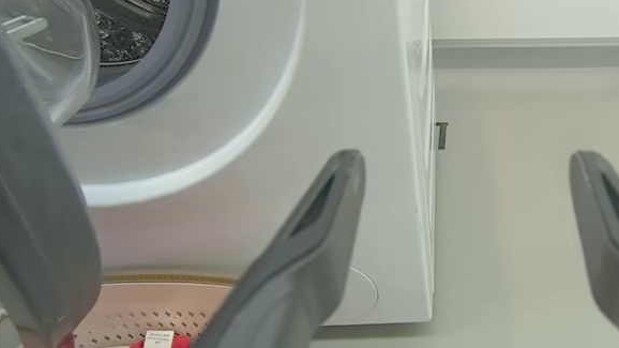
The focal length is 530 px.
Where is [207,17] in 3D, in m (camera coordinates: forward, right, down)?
(0.384, -0.069, -0.109)

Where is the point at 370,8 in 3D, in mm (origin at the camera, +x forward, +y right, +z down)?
(336, 38, -108)

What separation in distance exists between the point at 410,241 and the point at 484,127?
438mm

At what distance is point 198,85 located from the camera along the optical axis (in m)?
0.424

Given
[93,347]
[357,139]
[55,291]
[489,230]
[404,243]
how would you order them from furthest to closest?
[489,230], [93,347], [404,243], [357,139], [55,291]

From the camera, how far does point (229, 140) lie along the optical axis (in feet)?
1.478

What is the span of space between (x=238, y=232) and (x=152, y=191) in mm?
78

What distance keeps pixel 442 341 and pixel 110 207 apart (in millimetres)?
343

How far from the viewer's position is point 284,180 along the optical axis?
447mm

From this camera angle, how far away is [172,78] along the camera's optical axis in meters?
0.419

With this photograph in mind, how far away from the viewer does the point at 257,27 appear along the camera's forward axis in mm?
381

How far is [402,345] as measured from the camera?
0.565m

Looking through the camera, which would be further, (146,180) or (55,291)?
(146,180)

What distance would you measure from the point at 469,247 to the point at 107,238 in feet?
1.290

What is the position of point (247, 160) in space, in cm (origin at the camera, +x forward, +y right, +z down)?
(43.8, -4.6, -1.1)

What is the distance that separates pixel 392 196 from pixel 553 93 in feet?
1.963

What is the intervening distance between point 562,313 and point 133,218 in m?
0.441

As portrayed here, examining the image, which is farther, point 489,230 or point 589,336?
point 489,230

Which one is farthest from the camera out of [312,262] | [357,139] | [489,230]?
[489,230]

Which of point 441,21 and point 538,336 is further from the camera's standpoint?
point 441,21

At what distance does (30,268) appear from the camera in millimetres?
219

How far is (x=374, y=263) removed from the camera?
0.497 metres

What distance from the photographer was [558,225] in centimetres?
64.5
